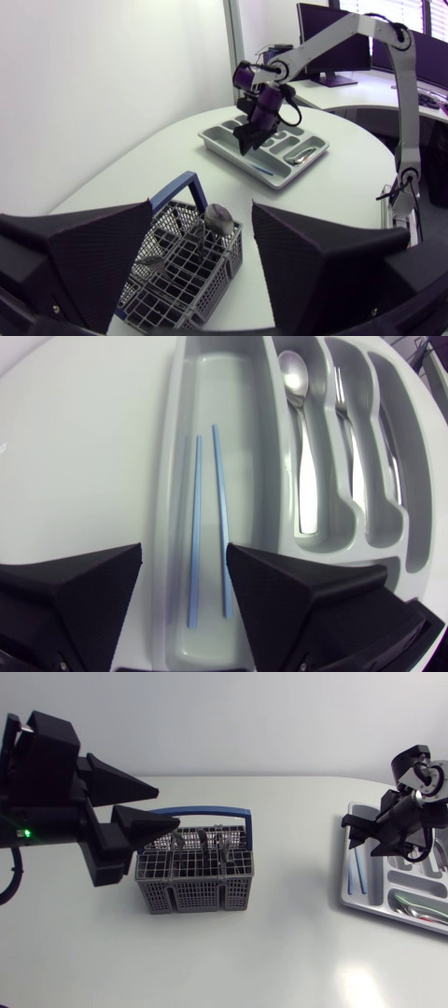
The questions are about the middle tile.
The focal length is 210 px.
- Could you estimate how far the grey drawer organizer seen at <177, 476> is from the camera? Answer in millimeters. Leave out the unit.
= 150
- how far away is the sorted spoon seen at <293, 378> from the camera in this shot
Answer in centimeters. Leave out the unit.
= 19.0
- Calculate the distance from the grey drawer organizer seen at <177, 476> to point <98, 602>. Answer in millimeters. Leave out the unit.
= 107
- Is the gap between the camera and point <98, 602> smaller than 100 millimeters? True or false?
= true
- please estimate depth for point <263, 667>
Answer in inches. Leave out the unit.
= 2.8
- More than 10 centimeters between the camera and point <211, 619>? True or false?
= true
